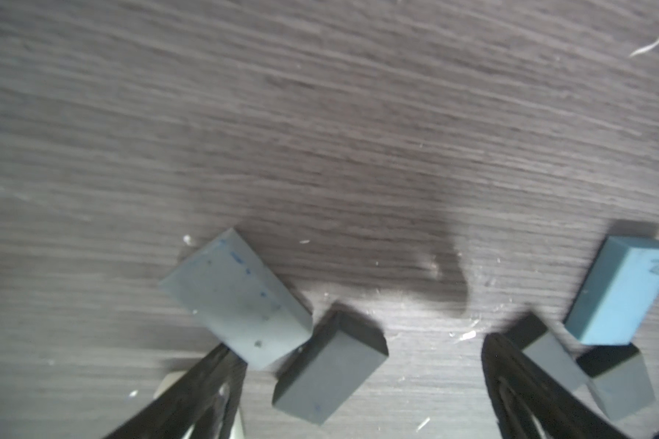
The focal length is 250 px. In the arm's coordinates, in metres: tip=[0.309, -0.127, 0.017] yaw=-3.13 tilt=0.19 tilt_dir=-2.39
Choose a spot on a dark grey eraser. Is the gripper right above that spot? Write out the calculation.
Dark grey eraser: at (329, 367)
Where the gripper would land: (359, 349)
Error right in the picture ≈ -0.012 m
Error up in the picture ≈ -0.003 m
Picture right, in the arm's axes = (cos(yaw), sin(yaw)) = (cos(-3.13), sin(-3.13)) = (-1.000, -0.012)
Picture up, in the arm's axes = (-sin(yaw), cos(yaw)) = (0.012, -1.000)
Move = error right · picture right + error up · picture up = -0.012 · (-1.000, -0.012) + (-0.003) · (0.012, -1.000) = (0.012, 0.003) m
New position = tip + move = (0.309, -0.127) + (0.012, 0.003) = (0.321, -0.124) m
Length of the move = √(0.012² + 0.003²) = 0.012 m
Lined up (within 0.02 m)? 0.012 < 0.02, so yes
